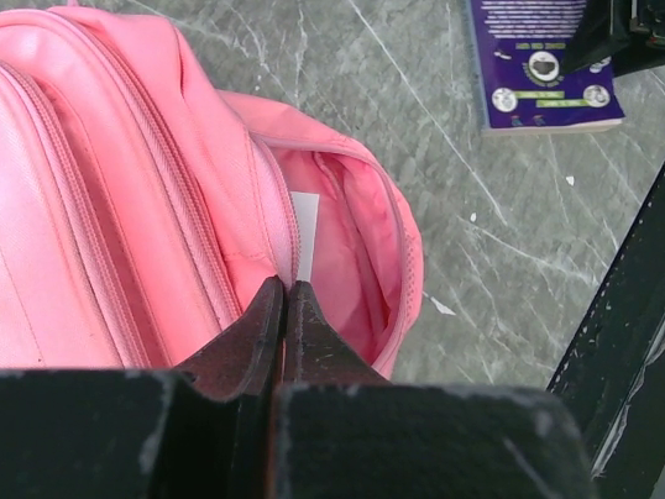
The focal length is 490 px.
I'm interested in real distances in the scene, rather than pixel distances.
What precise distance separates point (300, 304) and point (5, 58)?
15.7 cm

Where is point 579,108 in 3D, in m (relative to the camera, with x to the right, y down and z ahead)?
(0.231, -0.133, 0.457)

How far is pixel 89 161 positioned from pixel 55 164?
0.012 meters

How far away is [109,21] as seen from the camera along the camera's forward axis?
0.591ft

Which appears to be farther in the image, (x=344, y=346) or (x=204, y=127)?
(x=204, y=127)

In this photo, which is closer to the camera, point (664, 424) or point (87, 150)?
point (87, 150)

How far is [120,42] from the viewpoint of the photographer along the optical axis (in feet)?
0.577

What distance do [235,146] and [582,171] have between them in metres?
0.414

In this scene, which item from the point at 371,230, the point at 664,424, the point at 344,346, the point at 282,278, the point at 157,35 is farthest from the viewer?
the point at 664,424

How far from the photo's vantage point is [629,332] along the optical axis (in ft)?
1.477

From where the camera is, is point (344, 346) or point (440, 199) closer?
point (344, 346)

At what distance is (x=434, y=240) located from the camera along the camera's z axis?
0.436 metres

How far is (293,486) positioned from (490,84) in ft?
1.565

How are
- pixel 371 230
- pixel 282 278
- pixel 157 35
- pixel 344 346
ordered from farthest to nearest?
1. pixel 371 230
2. pixel 157 35
3. pixel 282 278
4. pixel 344 346

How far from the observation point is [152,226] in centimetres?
15.9

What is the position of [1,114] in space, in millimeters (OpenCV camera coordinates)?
(-111, -45, 155)

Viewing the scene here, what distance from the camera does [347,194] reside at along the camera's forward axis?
0.358 meters

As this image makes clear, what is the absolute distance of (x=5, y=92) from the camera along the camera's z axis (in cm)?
15.6

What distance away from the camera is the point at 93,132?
16.5cm

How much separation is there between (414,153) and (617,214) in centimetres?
20.5

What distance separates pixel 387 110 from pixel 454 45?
3.91 inches

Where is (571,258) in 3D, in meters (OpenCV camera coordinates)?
(0.221, 0.008, 0.455)

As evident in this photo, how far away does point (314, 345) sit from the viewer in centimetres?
9.4
